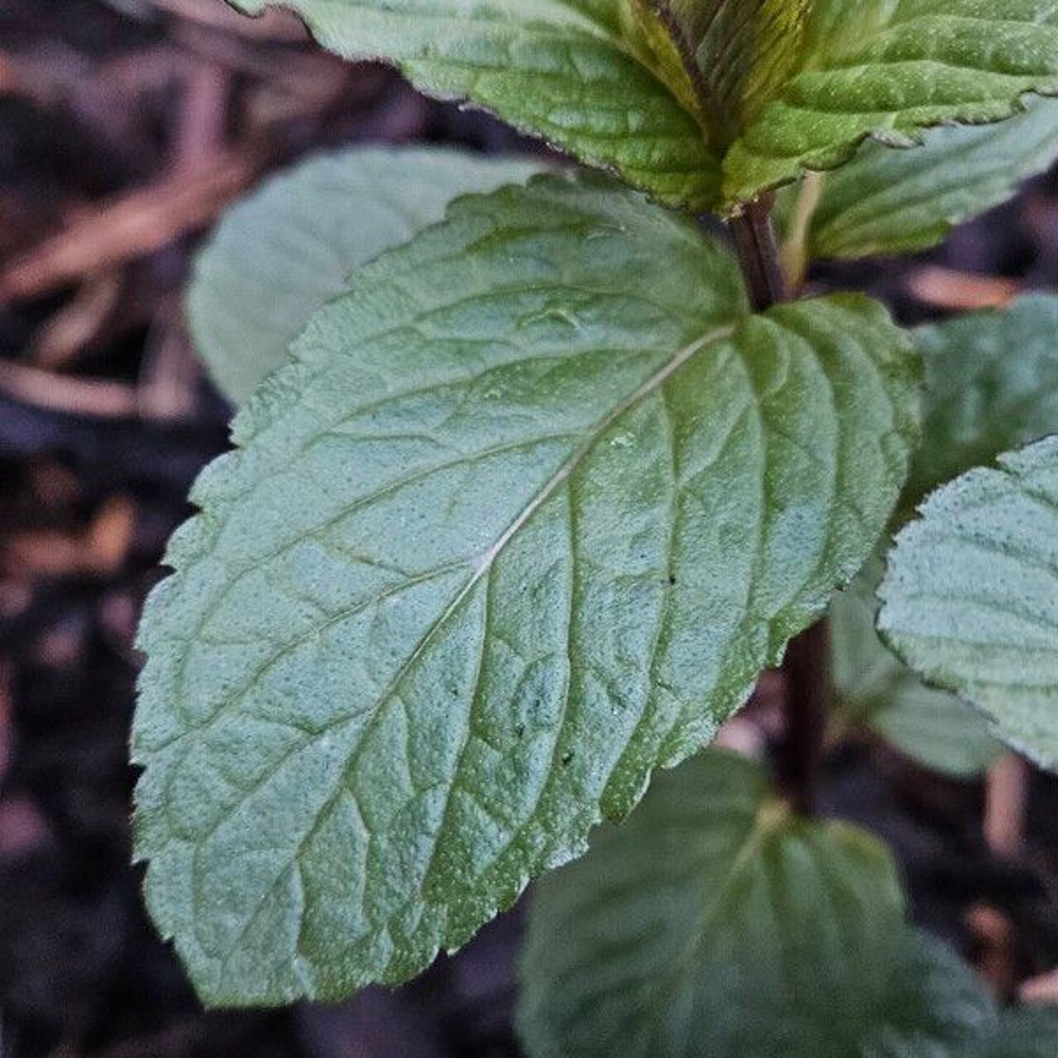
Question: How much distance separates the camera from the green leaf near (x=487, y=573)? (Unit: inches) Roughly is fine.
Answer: 5 inches

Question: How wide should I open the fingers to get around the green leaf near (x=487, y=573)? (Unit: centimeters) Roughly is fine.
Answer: 4 centimeters

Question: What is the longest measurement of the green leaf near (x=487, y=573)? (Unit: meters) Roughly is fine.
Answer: 0.06 meters

